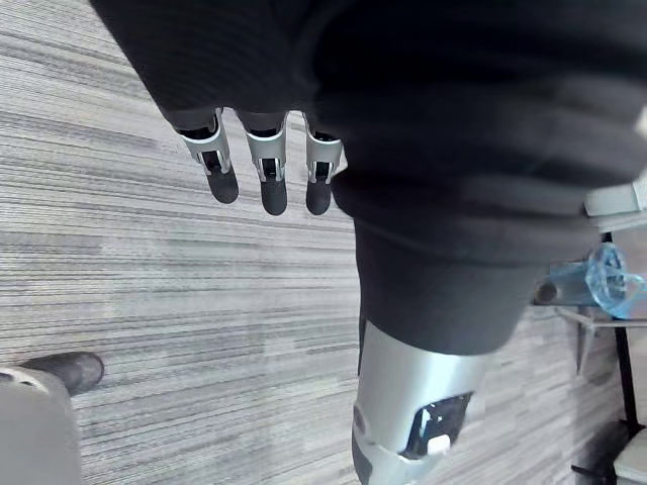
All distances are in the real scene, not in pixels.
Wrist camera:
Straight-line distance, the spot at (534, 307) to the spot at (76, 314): 1.48 meters.
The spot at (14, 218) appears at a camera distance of 0.46 meters.
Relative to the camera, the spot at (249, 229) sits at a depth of 0.65 meters.
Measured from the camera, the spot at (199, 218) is 0.60 meters away.
